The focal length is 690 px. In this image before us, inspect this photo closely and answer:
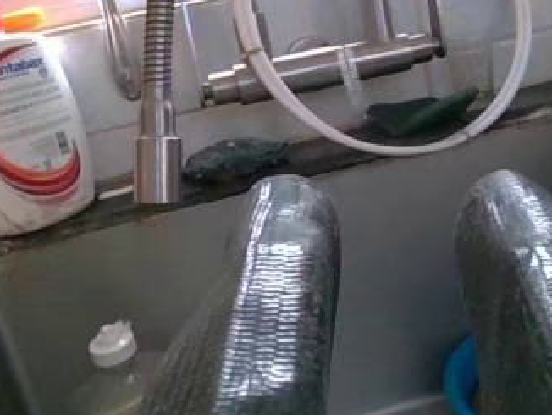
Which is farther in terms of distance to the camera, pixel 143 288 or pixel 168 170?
pixel 143 288

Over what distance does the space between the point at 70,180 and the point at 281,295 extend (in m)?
0.449

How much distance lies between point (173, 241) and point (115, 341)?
8.0 cm

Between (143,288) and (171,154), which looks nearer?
(171,154)

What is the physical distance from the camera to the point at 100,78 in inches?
20.73

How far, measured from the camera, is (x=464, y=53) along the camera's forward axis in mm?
525

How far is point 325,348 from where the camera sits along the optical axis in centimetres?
6.9

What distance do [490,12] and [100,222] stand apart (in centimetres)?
34.6

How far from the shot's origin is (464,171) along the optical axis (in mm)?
512

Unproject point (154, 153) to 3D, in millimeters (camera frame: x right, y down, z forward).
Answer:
(-58, -27, 336)

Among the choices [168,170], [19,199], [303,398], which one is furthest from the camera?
[19,199]

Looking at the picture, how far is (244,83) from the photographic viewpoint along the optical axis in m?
0.482

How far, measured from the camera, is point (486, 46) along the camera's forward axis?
0.531 m

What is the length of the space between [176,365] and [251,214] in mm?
27

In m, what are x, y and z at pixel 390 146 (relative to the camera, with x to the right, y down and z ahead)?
(0.085, -0.045, 0.489)

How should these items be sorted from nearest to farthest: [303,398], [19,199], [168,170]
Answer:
1. [303,398]
2. [168,170]
3. [19,199]

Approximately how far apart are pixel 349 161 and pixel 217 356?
43.8cm

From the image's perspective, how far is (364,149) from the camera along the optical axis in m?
0.476

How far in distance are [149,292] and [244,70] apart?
0.566ft

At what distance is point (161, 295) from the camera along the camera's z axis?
1.634 feet

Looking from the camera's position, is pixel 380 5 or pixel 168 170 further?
pixel 380 5

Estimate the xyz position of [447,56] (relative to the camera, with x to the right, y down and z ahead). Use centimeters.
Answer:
(13.7, -12.1, 52.0)

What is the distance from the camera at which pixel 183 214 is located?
0.487 meters
